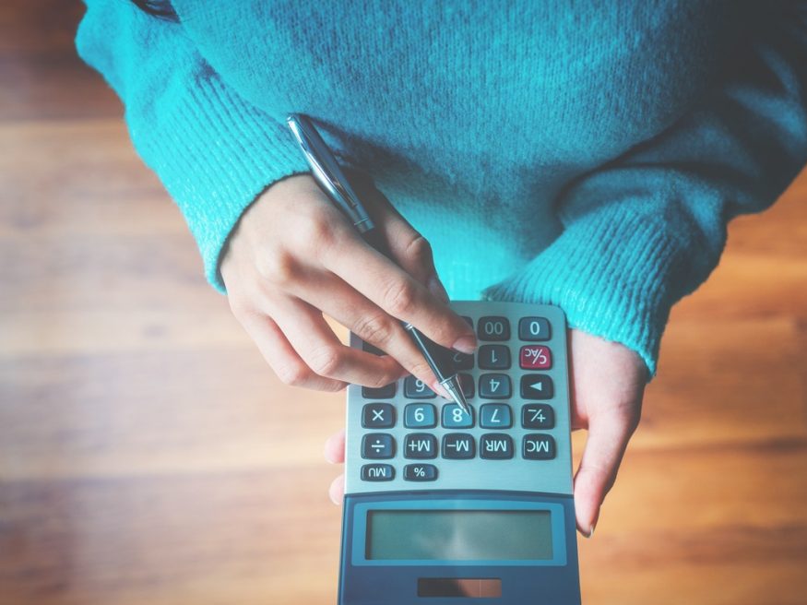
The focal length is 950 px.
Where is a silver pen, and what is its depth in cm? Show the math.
Position in the image: (373, 238)
Endpoints: (293, 113), (469, 414)
Apparent size = sqrt((469 - 293)^2 + (414 - 113)^2) = 349 px
Actual size: about 14.0 cm
Depth = focal length * actual size / apparent size = 950 * 14.0 / 349 = 38.1 cm
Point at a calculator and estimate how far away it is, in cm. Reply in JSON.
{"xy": [466, 480], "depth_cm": 42.7}
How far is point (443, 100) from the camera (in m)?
0.372
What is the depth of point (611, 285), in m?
0.409
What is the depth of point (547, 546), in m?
0.421
